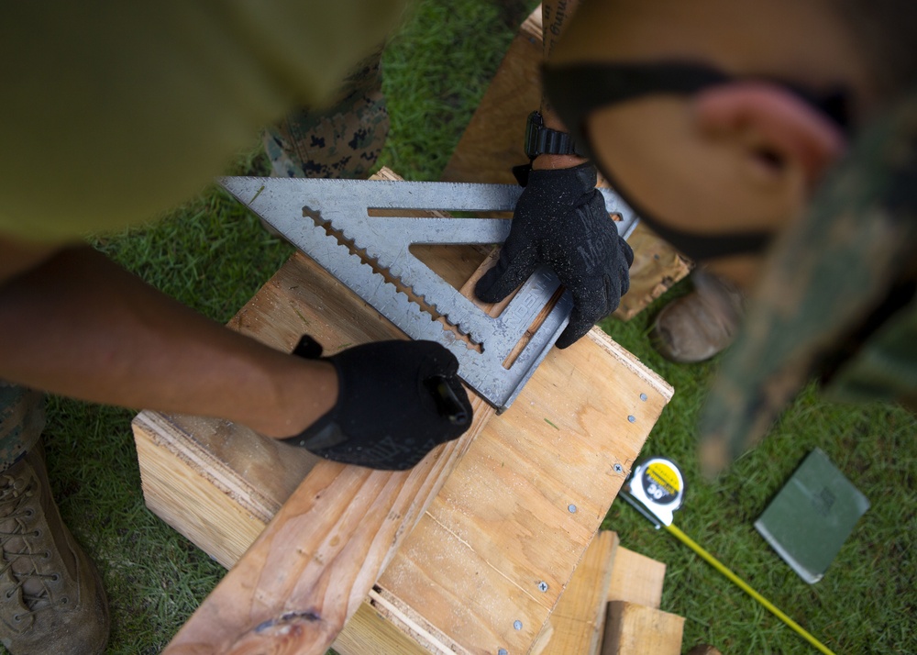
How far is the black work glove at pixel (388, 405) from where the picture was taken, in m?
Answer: 0.560m
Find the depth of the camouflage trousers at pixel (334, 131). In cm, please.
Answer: 86.2cm
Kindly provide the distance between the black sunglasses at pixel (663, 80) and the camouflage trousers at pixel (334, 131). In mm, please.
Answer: 541mm
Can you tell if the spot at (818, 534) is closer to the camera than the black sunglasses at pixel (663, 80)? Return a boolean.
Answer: false
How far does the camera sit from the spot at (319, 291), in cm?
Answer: 72.1cm
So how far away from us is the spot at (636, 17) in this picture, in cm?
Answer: 40.2cm
